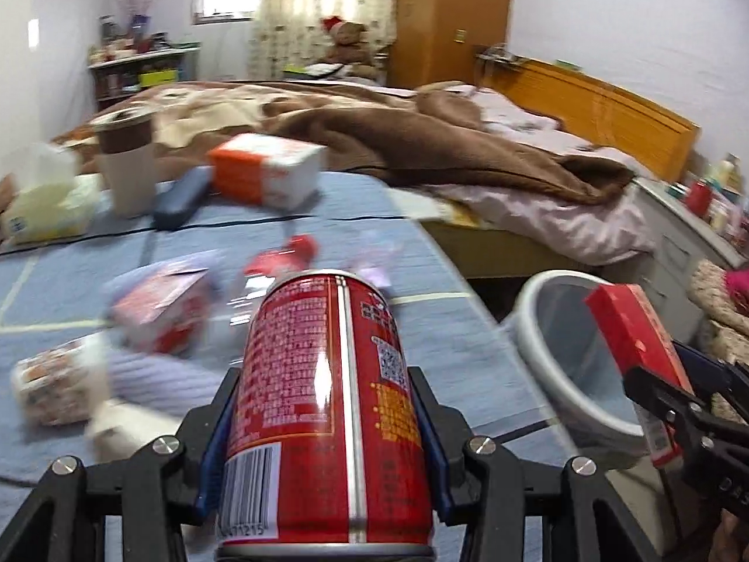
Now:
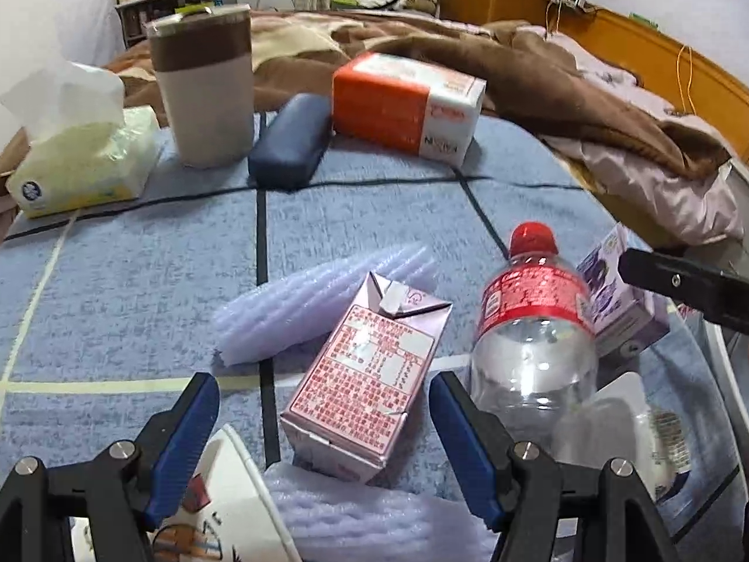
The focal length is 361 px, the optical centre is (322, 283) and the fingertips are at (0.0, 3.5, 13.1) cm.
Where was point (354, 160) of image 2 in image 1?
[221, 210]
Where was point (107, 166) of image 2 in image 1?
[65, 212]
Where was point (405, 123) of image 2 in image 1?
[252, 183]
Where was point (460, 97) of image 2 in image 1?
[288, 162]
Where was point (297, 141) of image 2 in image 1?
[182, 199]
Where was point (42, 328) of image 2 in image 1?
[19, 302]
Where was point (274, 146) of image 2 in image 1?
[167, 203]
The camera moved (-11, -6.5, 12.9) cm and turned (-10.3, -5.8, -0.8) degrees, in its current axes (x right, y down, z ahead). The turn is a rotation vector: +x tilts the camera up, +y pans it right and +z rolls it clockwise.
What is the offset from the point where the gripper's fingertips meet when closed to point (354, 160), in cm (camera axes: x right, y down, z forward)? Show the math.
Same point in image 1: (221, 210)
Lens distortion: too large to triangulate
Depth by eye ≈ 29.1 cm
Right of the camera ≈ 2.7 cm
Down from the camera ≈ -10.4 cm
Offset = (right, down, depth) - fingertips = (2.7, -10.4, 29.1) - (0.0, 3.5, 13.1) = (2.7, -13.9, 16.0) cm
Between the fingers? no
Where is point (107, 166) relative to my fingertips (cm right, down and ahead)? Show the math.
Same point in image 1: (65, 212)
Lens distortion: too large to triangulate
Depth by eye ≈ 22.9 cm
Right of the camera ≈ -16.4 cm
Down from the camera ≈ -9.0 cm
Offset = (right, down, depth) - fingertips = (-16.4, -9.0, 22.9) - (0.0, 3.5, 13.1) = (-16.4, -12.5, 9.8) cm
Between the fingers? no
